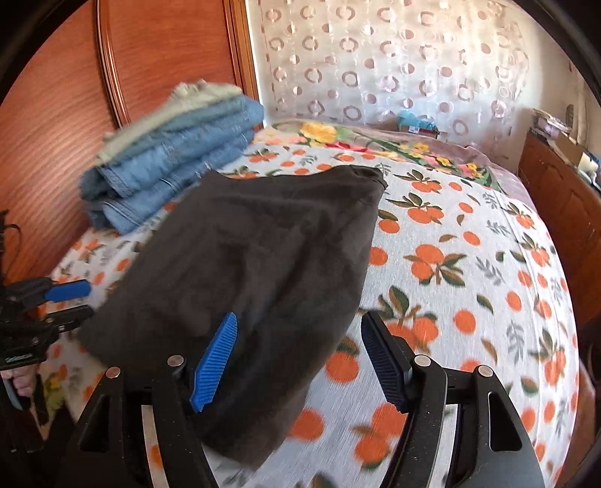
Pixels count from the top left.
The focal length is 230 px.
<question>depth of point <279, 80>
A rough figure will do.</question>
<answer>about 1649 mm</answer>
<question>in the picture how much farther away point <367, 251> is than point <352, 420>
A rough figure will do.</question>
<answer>about 68 mm</answer>
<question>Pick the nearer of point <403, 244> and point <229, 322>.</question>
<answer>point <229, 322></answer>
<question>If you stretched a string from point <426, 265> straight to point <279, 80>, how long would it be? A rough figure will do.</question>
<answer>about 2181 mm</answer>
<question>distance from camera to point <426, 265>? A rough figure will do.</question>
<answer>about 173 mm</answer>
